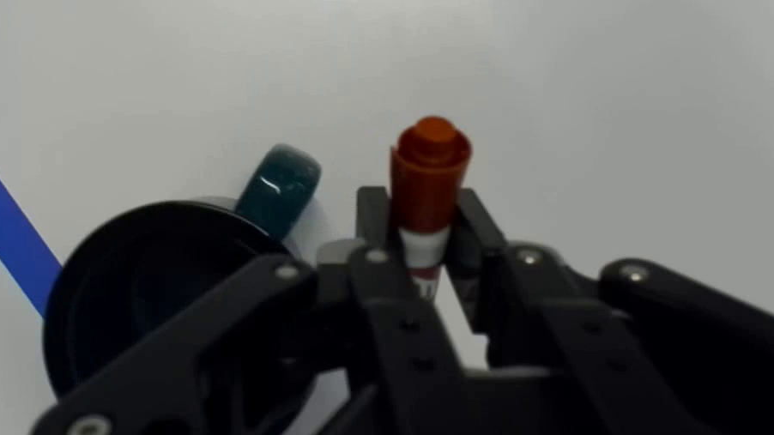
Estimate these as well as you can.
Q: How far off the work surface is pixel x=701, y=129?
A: roughly 0.0 in
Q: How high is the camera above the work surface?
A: roughly 12.6 in
